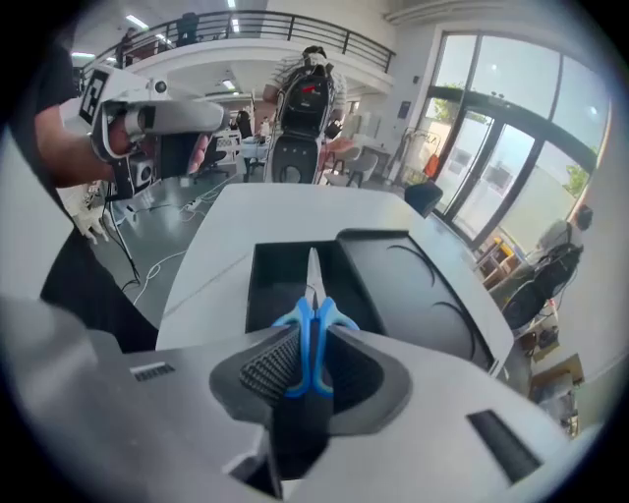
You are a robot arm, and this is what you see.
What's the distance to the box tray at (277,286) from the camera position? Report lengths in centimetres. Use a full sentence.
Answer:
Along the camera's viewing axis, the box tray at (277,286) is 22.1 cm out.
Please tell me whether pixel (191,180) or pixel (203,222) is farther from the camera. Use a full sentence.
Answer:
Ranking pixel (191,180) and pixel (203,222) by depth, the farther comes out as pixel (191,180).
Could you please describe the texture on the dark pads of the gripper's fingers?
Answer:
Ridged, bumpy texture
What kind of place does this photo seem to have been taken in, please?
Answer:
An indoor workspace or lab
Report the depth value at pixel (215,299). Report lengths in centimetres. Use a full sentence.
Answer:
From the viewpoint of this photo, pixel (215,299) is 18.8 cm away.
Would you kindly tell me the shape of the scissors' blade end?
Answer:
Narrow and pointed
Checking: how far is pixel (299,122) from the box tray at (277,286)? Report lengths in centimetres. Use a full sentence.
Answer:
The distance of pixel (299,122) from the box tray at (277,286) is about 104.9 cm.
